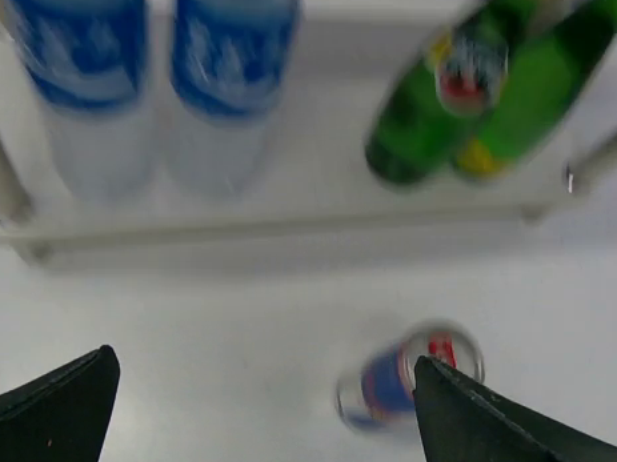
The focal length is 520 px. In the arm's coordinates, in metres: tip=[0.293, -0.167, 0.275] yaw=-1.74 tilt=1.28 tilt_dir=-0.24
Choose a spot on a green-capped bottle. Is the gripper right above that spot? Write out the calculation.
Green-capped bottle: pixel (555, 65)
Going straight down, the gripper lands at: (193, 454)
Offset right in the picture ≈ 0.194 m
Offset up in the picture ≈ 0.226 m
Picture right, in the arm's axes = (cos(yaw), sin(yaw)) = (cos(-1.74), sin(-1.74)) = (-0.168, -0.986)
Picture up, in the arm's axes = (-sin(yaw), cos(yaw)) = (0.986, -0.168)
Move = offset right × picture right + offset up × picture up = 0.194 × (-0.168, -0.986) + 0.226 × (0.986, -0.168) = (0.190, -0.229) m
New position = tip + move = (0.293, -0.167) + (0.190, -0.229) = (0.483, -0.396) m
Distance to move = √(0.190² + (-0.229)²) = 0.298 m
Lined up (within 0.02 m)? 0.298 ≥ 0.02, so no
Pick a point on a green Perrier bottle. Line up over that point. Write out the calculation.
Green Perrier bottle: pixel (436, 105)
Going straight down, the gripper lands at: (193, 454)
Offset right in the picture ≈ 0.123 m
Offset up in the picture ≈ 0.202 m
Picture right, in the arm's axes = (cos(yaw), sin(yaw)) = (cos(-1.74), sin(-1.74)) = (-0.168, -0.986)
Picture up, in the arm's axes = (-sin(yaw), cos(yaw)) = (0.986, -0.168)
Move = offset right × picture right + offset up × picture up = 0.123 × (-0.168, -0.986) + 0.202 × (0.986, -0.168) = (0.179, -0.155) m
New position = tip + move = (0.293, -0.167) + (0.179, -0.155) = (0.472, -0.322) m
Distance to move = √(0.179² + (-0.155)²) = 0.237 m
Lined up before the move (within 0.02 m)? 0.237 ≥ 0.02, so no
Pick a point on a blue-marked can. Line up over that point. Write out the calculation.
Blue-marked can: pixel (376, 393)
Going straight down, the gripper lands at: (193, 454)
Offset right in the picture ≈ 0.108 m
Offset up in the picture ≈ 0.035 m
Picture right, in the arm's axes = (cos(yaw), sin(yaw)) = (cos(-1.74), sin(-1.74)) = (-0.168, -0.986)
Picture up, in the arm's axes = (-sin(yaw), cos(yaw)) = (0.986, -0.168)
Move = offset right × picture right + offset up × picture up = 0.108 × (-0.168, -0.986) + 0.035 × (0.986, -0.168) = (0.016, -0.112) m
New position = tip + move = (0.293, -0.167) + (0.016, -0.112) = (0.309, -0.279) m
Distance to move = √(0.016² + (-0.112)²) = 0.113 m
Lined up before the move (within 0.02 m)? 0.113 ≥ 0.02, so no
